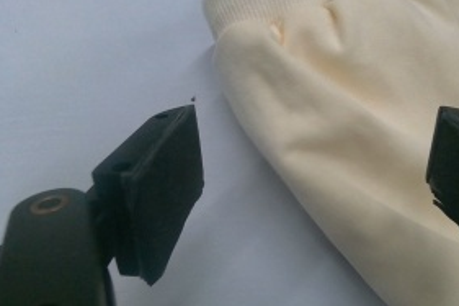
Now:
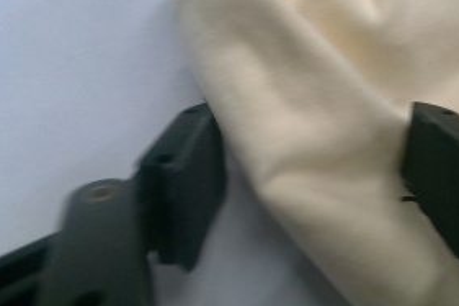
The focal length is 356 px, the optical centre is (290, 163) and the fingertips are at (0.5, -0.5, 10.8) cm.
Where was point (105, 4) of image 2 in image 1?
[165, 54]
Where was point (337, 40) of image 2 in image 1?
[320, 65]
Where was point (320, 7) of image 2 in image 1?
[304, 46]
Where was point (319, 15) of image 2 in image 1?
[303, 51]
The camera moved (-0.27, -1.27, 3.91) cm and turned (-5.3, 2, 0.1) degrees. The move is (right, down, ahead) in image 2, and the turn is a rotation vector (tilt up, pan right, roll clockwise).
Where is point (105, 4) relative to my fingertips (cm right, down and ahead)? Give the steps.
Same point in image 1: (165, 54)
Lens distortion: small
Corrected for the turn = (165, 54) rotated by (5.3, -2, -0.1) degrees = (146, 15)
Shift in x = 146 - 105 = 41 px
Pixels from centre = 146 - 290 = -144 px
Depth = (focal length × move right - pixels from centre × move ahead) / shift = (356 × (-0.27) - (-144) × 3.91) / 41 = (-96.12 - (-563.04)) / 41 = 466.92 / 41 = 11.4 cm
Right of the camera = (x - centre x) × depth / focal length = (105 - 290) × 11.4 / 356 = -5.9 cm
Down from the camera = (y - centre y) × depth / focal length = (4 - 163) × 11.4 / 356 = -5.1 cm
From the fingertips = (right, down, depth) - fingertips = (-5.9, -5.1, 11.4) - (0.5, -0.5, 10.8) = (-6.4, -4.6, 0.6) cm
Between the fingers? no
